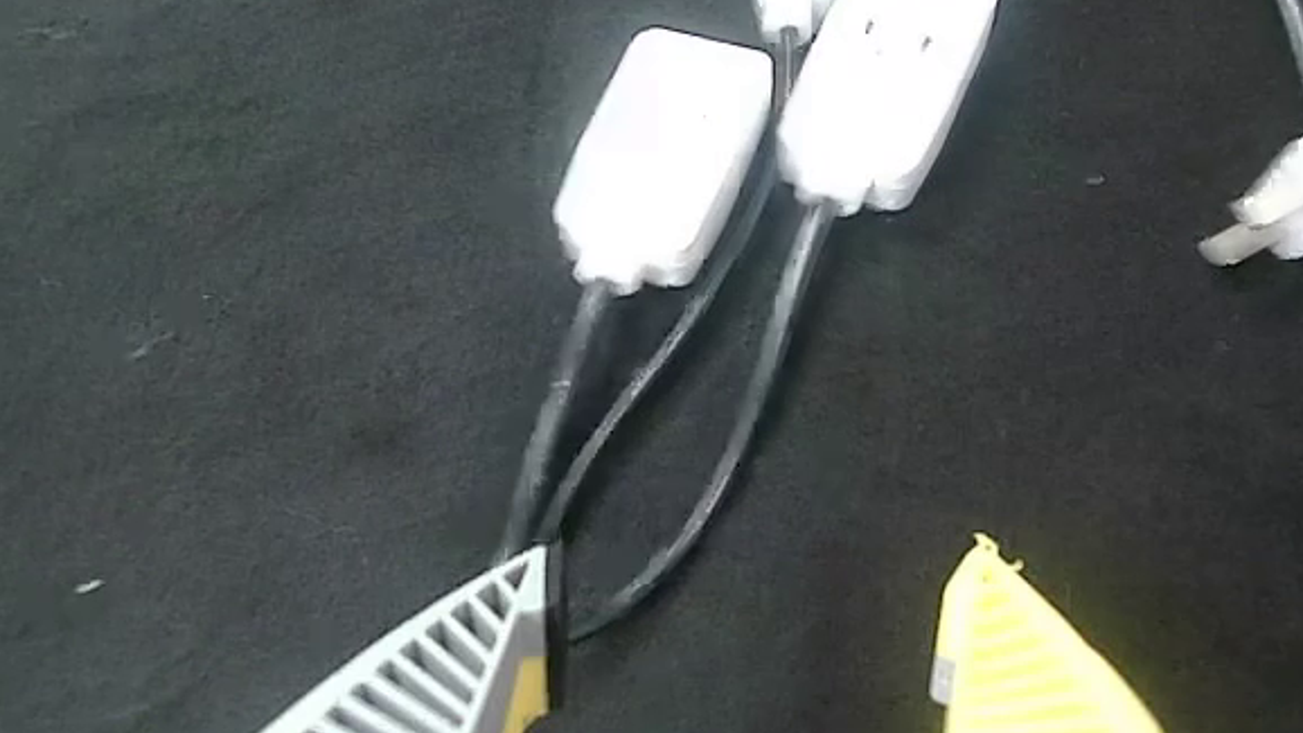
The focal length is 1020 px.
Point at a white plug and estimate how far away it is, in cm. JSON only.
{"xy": [898, 48], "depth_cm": 20.0}
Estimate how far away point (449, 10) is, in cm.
24.4
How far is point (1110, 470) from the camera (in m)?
0.19
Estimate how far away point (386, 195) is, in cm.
22.8
